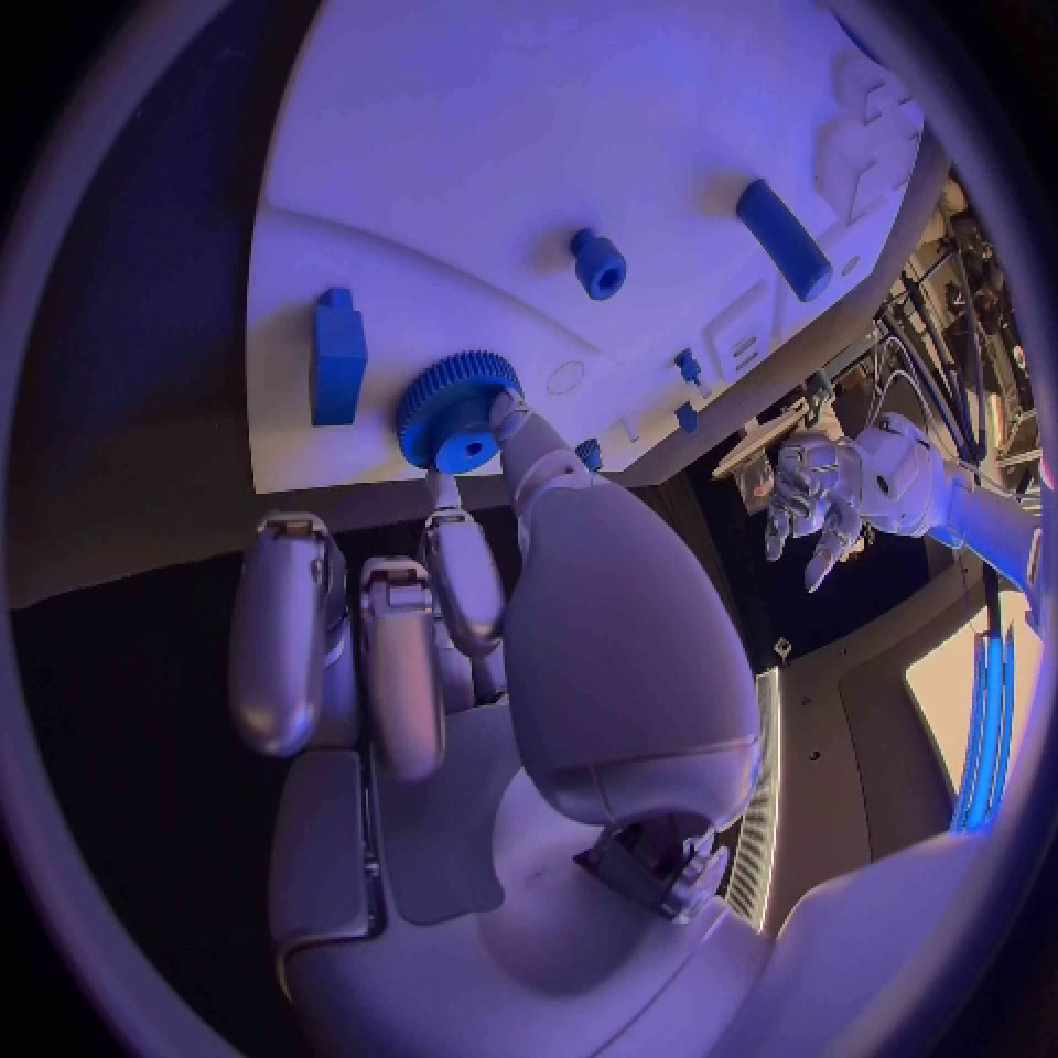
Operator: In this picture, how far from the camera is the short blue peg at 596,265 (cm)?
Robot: 6.5
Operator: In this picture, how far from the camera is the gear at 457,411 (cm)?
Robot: 11.5
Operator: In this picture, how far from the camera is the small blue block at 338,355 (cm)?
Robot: 5.6
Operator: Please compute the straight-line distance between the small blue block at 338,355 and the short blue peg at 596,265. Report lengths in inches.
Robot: 2.6
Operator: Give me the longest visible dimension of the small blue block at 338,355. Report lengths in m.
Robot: 0.031
